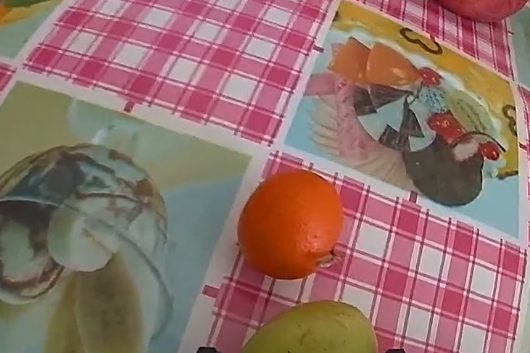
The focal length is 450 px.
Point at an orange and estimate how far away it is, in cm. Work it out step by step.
Location: (289, 223)
Endpoints: (271, 276), (309, 171)
Size in the image = sqrt((309 - 271)**2 + (276 - 171)**2) = 112 px
Real size ~ 3.5 cm
Depth = focal length * real size / size in the image = 450 * 3.5 / 112 = 14.1 cm
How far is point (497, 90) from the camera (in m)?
0.225
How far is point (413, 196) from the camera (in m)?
0.179
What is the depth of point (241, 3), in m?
0.198
